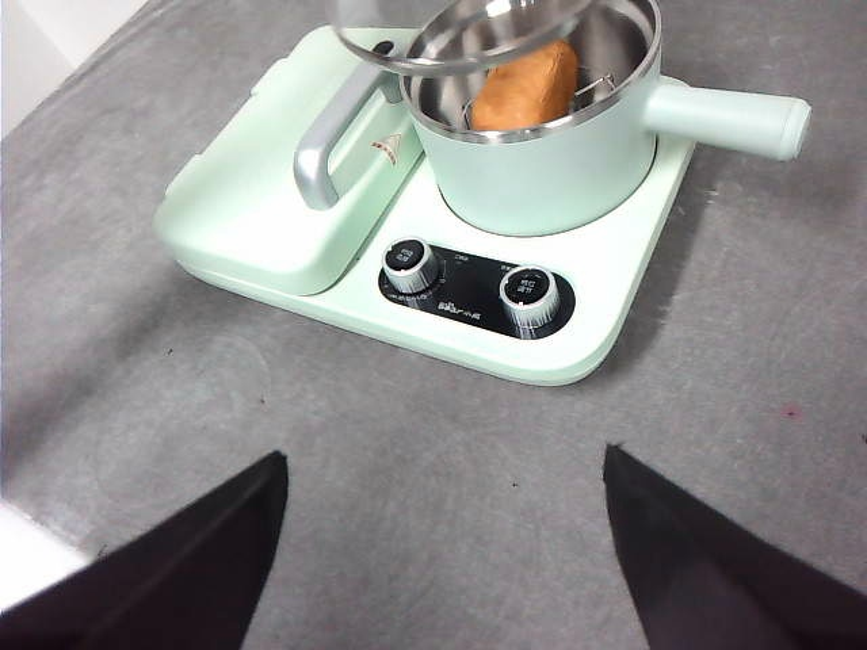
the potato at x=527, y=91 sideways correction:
Right 48 mm
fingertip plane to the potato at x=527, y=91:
277 mm
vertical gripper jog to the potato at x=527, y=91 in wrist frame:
Up 69 mm
